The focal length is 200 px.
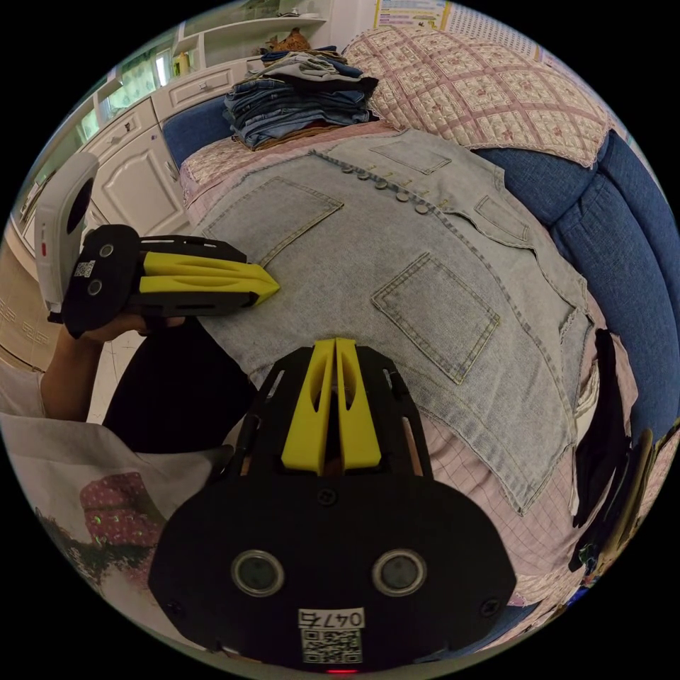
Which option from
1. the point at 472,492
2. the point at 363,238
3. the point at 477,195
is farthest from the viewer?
the point at 477,195

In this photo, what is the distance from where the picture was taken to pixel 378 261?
0.875 ft

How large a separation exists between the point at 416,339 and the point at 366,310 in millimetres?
71

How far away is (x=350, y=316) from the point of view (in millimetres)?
241

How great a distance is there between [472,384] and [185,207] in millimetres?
778

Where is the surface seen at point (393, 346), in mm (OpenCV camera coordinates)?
(59, 0, 228)

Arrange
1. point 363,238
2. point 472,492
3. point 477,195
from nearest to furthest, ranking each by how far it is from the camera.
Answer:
point 472,492, point 363,238, point 477,195

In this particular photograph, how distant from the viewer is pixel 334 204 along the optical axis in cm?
30.4

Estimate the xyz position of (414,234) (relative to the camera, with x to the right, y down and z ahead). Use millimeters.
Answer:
(120, -184, 291)

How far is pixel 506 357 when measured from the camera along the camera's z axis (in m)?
0.23

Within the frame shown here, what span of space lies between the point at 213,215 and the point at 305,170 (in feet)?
0.76

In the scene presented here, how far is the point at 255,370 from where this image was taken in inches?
8.76

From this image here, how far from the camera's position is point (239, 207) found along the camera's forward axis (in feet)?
1.03

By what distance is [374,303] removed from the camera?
246 mm

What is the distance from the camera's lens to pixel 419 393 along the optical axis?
204 mm

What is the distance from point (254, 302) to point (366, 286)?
14.3cm

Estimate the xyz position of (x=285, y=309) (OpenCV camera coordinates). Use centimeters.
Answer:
(-7.3, -4.6, 24.5)

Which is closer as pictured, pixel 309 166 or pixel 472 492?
pixel 472 492

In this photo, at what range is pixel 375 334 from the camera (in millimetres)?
234

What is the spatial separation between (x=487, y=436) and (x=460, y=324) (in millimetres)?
148

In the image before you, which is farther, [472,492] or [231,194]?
[231,194]

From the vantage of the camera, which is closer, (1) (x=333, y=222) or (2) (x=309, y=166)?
(1) (x=333, y=222)

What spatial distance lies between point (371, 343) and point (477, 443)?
17.4cm
